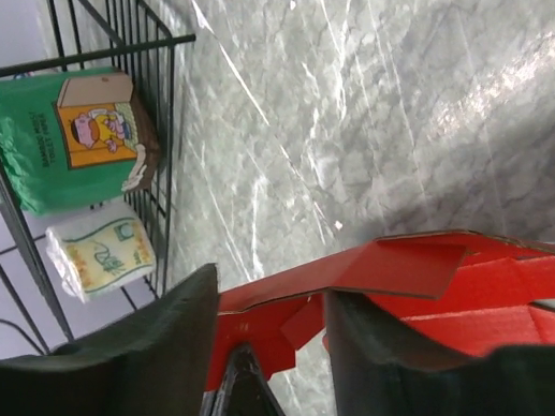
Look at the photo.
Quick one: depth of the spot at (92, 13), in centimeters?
28.1 centimeters or so.
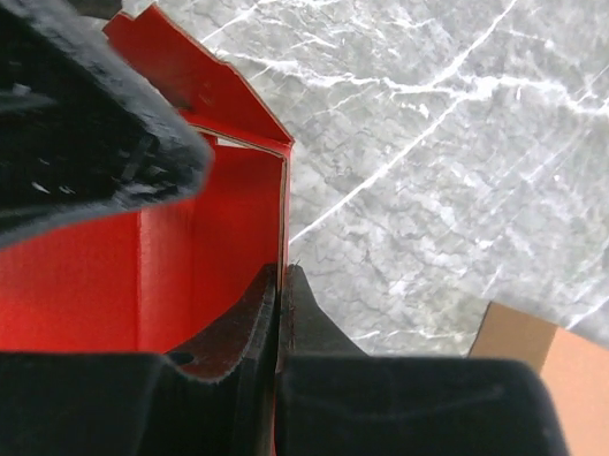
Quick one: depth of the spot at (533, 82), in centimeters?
30.6 centimeters or so.
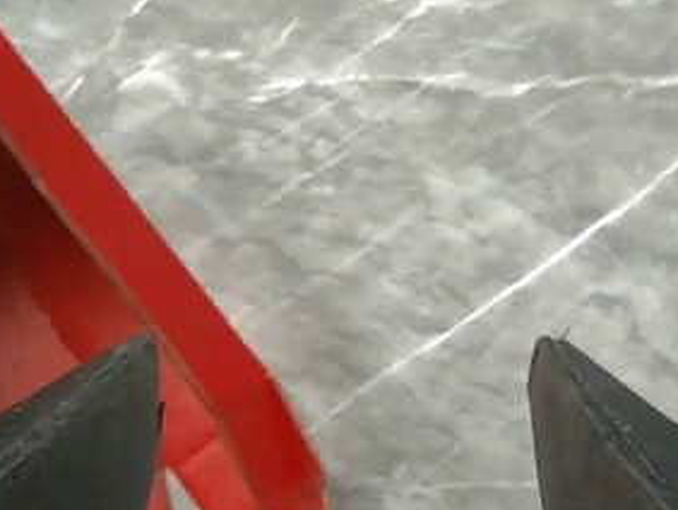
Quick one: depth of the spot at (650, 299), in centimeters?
32.4 centimeters or so.
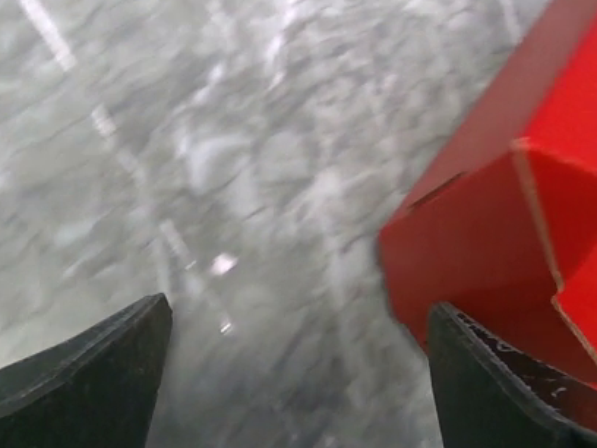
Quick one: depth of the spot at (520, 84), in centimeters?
14.6 centimeters or so.
